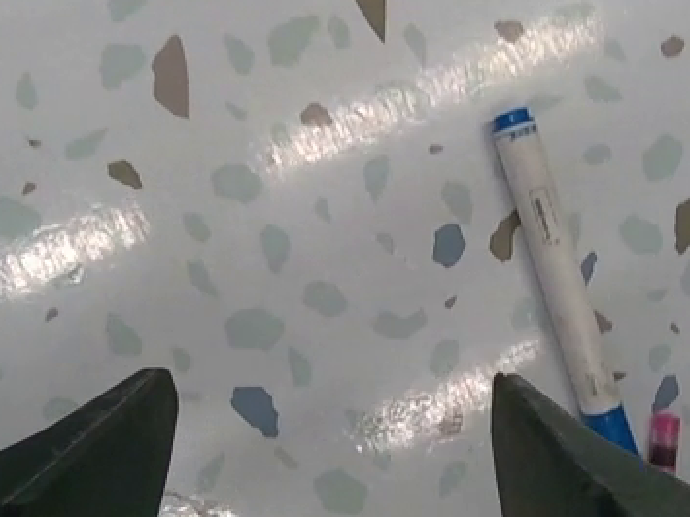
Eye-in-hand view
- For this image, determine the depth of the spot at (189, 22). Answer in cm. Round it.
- 26 centimetres or so.
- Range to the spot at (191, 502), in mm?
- It's roughly 261 millimetres from the lens.
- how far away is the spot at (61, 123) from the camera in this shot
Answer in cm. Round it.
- Roughly 25 centimetres.
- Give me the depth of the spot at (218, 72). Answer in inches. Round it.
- Approximately 10 inches.
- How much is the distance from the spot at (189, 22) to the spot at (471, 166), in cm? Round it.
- Around 11 centimetres.
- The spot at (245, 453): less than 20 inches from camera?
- Yes
